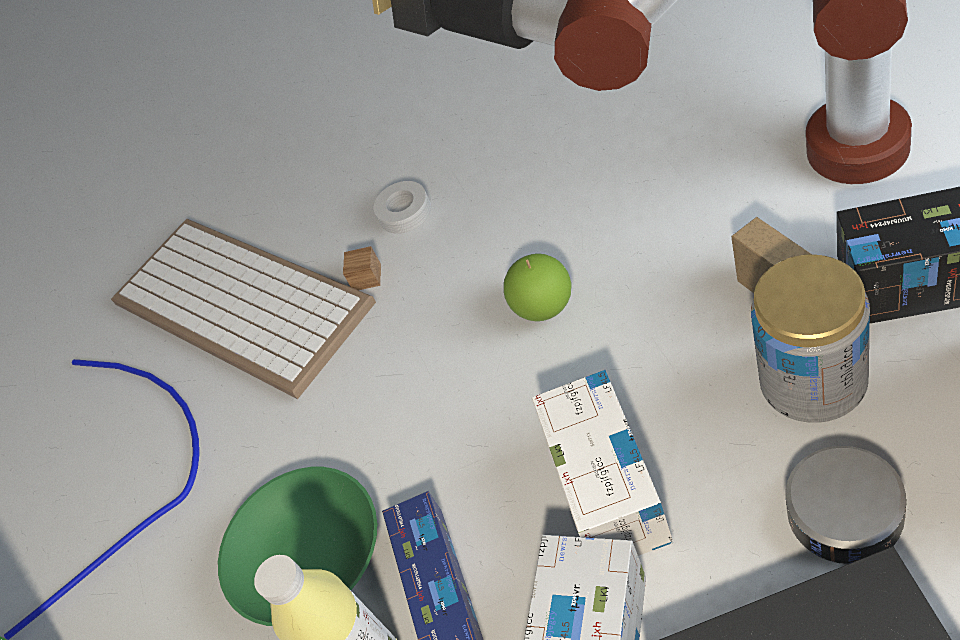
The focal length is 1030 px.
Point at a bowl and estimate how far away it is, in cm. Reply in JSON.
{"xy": [299, 529], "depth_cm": 91.7}
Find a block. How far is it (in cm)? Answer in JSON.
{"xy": [362, 268], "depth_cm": 105.5}
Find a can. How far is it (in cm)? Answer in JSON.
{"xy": [845, 503], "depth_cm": 75.9}
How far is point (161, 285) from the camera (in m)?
1.147
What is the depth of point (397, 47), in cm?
132.1
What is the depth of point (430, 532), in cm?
83.9
